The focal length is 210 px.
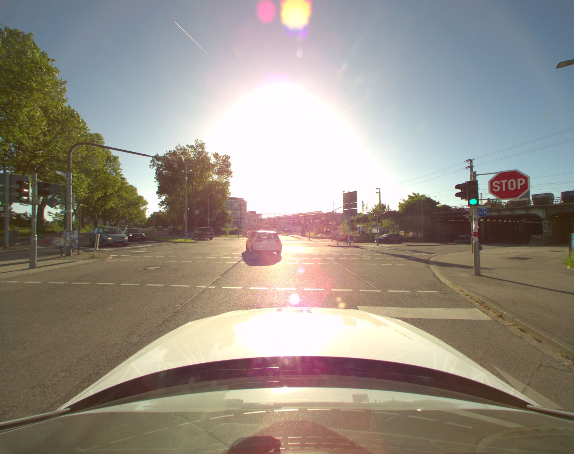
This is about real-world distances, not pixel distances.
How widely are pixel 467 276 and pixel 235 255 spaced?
33.8ft

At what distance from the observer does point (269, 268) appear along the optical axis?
837cm

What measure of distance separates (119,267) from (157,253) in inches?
203

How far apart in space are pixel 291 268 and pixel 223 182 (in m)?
44.8

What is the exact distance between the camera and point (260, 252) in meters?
12.1

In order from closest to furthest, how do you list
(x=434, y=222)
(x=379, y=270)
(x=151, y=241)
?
(x=379, y=270)
(x=151, y=241)
(x=434, y=222)

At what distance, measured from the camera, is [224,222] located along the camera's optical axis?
172 feet

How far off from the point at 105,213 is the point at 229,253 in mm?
85019

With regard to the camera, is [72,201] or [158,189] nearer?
[72,201]

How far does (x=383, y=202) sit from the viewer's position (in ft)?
233

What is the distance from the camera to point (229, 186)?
5349cm

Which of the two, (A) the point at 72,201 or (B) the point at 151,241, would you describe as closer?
(A) the point at 72,201

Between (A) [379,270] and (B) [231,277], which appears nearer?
(B) [231,277]

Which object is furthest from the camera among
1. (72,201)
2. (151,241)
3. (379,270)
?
(151,241)

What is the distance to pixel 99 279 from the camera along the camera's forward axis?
638 centimetres

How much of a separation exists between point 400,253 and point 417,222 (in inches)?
1430

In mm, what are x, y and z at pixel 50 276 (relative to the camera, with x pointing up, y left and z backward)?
(-1565, 7494, -6680)

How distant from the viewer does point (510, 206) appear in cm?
3363

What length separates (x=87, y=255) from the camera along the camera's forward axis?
1118 cm

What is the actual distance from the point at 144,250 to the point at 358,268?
47.1 feet

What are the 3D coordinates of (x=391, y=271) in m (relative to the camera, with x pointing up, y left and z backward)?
(-1.63, -3.64, -7.76)

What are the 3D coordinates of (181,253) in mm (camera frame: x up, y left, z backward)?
(-1683, 6717, -13152)

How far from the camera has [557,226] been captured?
3646 centimetres
